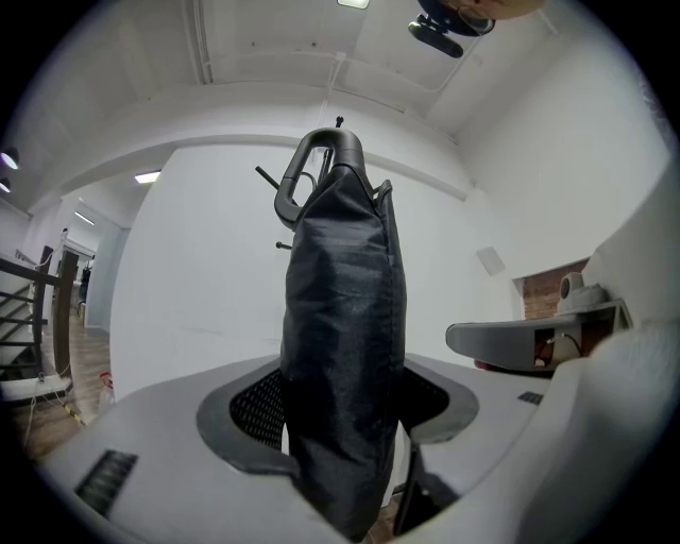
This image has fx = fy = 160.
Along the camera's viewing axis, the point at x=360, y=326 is 67 mm out.
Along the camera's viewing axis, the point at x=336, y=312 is 68 mm out.
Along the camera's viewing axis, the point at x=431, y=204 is 1015 mm out.
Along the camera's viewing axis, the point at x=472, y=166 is 1191 mm out.
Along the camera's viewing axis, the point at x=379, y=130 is 1066 mm out.
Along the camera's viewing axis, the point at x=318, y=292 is 73 mm out.
